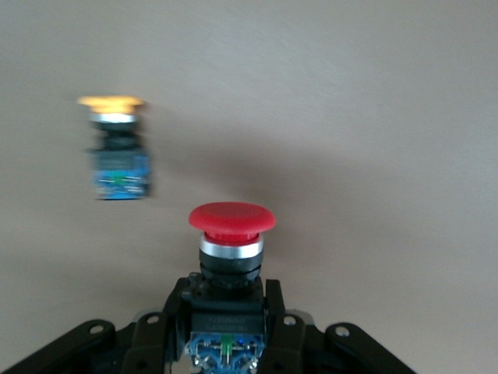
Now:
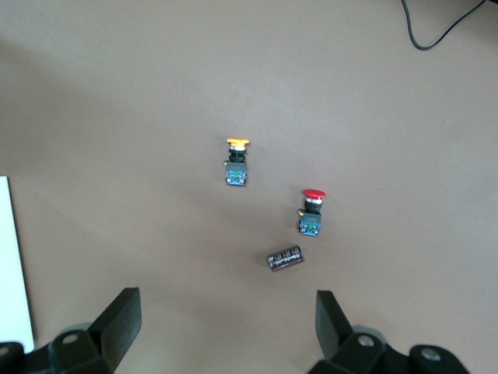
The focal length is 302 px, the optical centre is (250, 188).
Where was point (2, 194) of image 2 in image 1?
out of view
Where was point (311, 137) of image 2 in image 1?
[279, 79]
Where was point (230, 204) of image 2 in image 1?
[129, 233]
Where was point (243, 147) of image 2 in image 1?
[126, 115]
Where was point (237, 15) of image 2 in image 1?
out of view
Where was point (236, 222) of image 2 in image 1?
[146, 266]
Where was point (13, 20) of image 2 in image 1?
out of view
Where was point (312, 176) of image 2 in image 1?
[288, 164]
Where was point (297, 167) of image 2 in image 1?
[255, 148]
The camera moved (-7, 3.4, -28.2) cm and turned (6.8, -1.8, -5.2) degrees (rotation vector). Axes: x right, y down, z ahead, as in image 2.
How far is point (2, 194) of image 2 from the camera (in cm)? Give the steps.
Same point in image 1: out of view, so can't triangulate
Depth ≈ 53.8 cm
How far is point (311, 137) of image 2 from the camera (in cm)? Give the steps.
Same point in image 1: (279, 79)
Lens distortion: small
With the camera's turn undone = (279, 79) rotated by (-6.8, 1.8, 5.2) degrees = (295, 121)
Disparity in x = 295 - 311 = -16 px
Pixels from centre = 295 - 250 = 45 px
Depth = (focal length · move right - pixels from centre · move ahead) / disparity = (302 · (-7) - 45 · (-28.2)) / (-16) = (-2114 - (-1269)) / (-16) = -845 / (-16) = 52.8 cm
